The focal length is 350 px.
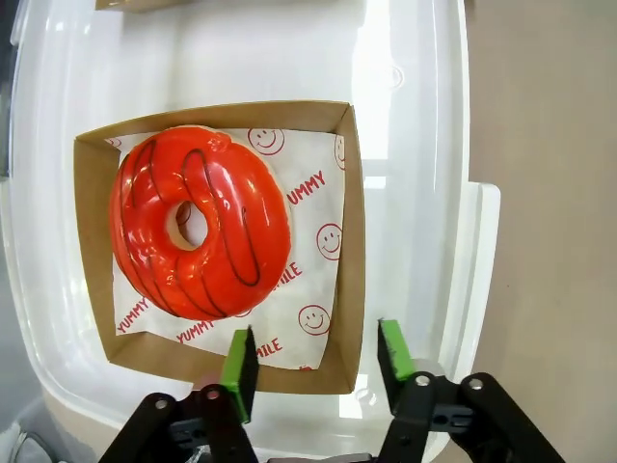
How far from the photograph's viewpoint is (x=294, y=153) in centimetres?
16.2

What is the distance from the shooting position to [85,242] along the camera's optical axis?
16.1cm

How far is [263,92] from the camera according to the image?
0.160 m

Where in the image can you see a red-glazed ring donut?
[242,222]

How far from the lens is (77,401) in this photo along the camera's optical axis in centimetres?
20.3

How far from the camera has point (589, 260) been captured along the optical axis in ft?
0.524

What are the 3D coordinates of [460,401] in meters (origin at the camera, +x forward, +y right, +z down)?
(0.092, 0.047, 0.051)

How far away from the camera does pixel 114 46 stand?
0.164m

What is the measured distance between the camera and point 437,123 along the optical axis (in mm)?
149

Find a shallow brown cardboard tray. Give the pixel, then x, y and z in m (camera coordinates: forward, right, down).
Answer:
(352,242), at (0.157, 0.020, 0.003)

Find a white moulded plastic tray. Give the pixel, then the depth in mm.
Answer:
(415, 145), 154 mm

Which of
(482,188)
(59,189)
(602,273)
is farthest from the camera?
(59,189)

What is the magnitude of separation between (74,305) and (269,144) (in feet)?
0.586

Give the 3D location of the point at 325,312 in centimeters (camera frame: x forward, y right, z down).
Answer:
(17.4, 0.9, 3.9)

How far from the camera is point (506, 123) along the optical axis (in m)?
0.154

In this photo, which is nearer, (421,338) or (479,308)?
(479,308)

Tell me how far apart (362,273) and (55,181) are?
203mm

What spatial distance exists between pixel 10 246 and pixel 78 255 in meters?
0.062

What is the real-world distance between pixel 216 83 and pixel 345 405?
0.189 meters

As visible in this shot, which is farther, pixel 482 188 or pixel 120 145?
pixel 120 145
